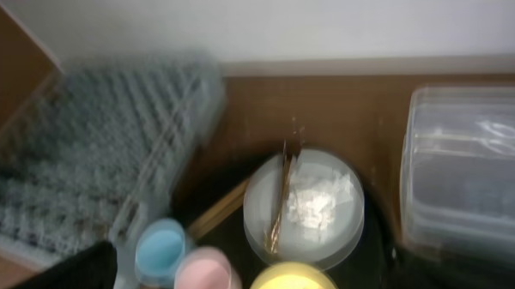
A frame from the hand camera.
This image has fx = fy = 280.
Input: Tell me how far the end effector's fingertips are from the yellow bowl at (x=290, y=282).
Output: The gap between the jaw tips and the yellow bowl is about 317 mm.
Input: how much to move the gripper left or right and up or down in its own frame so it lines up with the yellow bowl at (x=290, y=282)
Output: To center the yellow bowl at (x=290, y=282) on the tool axis, the gripper moves 57 mm to the right and 242 mm down.
